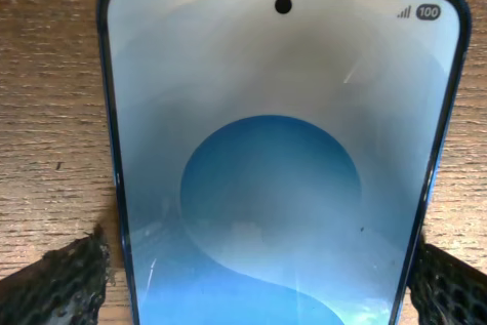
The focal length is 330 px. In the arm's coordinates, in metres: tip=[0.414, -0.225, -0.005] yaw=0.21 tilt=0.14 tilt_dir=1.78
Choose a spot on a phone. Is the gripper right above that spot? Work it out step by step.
Phone: pixel (243, 181)
Where the gripper would land: (260, 258)
Gap right in the image ≈ -0.004 m
Gap up in the image ≈ 0.028 m
Image right, in the arm's axes = (cos(yaw), sin(yaw)) = (cos(0.21), sin(0.21)) = (0.978, 0.208)
Image up, in the arm's axes = (-sin(yaw), cos(yaw)) = (-0.208, 0.978)
Move = gap right × image right + gap up × image up = -0.004 × (0.978, 0.208) + 0.028 × (-0.208, 0.978) = (-0.010, 0.027) m
Goal = tip + move = (0.414, -0.225) + (-0.010, 0.027) = (0.404, -0.198) m
Length of the move = √((-0.010)² + 0.027²) = 0.029 m
Lined up (within 0.02 m)? 0.029 ≥ 0.02, so no
